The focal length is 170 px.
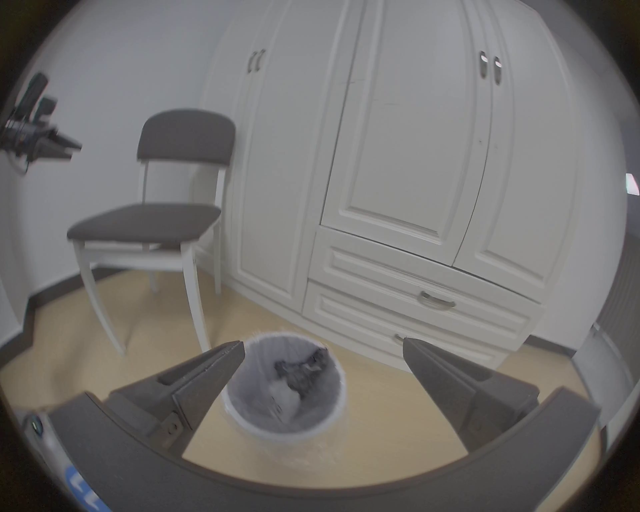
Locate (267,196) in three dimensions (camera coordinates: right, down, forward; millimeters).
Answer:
(-184, -211, 572)

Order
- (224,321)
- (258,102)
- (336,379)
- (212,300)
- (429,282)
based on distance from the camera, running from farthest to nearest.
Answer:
(212,300) > (224,321) > (258,102) > (429,282) > (336,379)

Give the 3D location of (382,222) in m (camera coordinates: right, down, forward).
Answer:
(0.169, -0.093, 0.451)

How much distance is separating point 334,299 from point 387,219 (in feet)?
1.025

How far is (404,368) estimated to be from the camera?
0.555m

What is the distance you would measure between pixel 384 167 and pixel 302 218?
0.931 ft

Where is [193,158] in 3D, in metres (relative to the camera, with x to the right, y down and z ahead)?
(-0.460, -0.357, 0.488)

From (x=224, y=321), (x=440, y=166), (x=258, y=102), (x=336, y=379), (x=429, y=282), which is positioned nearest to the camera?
(x=336, y=379)

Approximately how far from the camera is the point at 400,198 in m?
0.413

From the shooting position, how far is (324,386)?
0.296 metres

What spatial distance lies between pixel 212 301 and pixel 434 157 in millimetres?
975

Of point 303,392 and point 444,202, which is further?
point 444,202

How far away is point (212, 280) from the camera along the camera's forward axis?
0.843 meters

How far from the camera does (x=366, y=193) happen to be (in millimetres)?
444

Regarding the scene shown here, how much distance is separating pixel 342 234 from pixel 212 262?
0.729m

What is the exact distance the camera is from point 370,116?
14.69 inches

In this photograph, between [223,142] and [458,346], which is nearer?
[458,346]

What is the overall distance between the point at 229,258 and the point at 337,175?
0.604 metres

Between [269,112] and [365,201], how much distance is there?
0.455 metres

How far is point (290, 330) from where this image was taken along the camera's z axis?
2.229 feet

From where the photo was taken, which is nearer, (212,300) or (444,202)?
(444,202)

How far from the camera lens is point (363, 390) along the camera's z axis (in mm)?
478

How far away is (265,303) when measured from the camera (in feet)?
2.462
